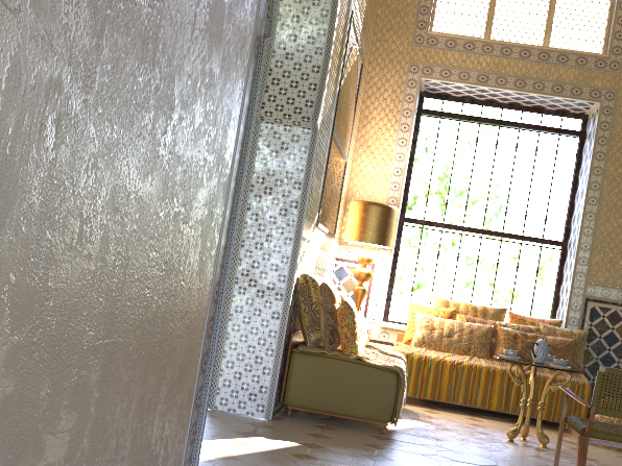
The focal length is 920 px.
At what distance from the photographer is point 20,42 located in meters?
2.83

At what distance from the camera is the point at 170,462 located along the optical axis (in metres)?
5.60

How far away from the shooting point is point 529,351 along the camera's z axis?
44.2ft

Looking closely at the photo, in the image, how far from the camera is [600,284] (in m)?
14.2

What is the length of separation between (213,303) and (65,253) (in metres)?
2.70

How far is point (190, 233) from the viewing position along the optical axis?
5226 mm

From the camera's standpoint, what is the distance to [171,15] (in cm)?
428

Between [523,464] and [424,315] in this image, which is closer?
[523,464]

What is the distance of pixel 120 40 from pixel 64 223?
80cm

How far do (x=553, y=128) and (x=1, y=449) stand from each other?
44.3ft

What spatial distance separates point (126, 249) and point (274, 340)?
18.6ft

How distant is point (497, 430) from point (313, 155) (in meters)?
4.61

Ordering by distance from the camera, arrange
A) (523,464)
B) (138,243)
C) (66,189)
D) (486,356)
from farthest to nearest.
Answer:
(486,356), (523,464), (138,243), (66,189)

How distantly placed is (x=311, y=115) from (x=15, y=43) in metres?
6.95

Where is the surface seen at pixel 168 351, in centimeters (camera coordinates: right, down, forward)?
(-80, 67, 515)

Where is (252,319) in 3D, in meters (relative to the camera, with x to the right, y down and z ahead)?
(-0.62, 0.92, 9.73)

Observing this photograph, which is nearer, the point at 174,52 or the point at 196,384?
the point at 174,52

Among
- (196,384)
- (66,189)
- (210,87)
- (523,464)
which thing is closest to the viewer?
(66,189)

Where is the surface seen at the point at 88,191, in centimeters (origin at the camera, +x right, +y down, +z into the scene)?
(-86, -16, 357)

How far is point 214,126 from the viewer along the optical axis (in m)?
5.41

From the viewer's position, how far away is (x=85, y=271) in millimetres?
3662

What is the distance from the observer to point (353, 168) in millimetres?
14769

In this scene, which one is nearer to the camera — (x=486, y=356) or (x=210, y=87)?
(x=210, y=87)
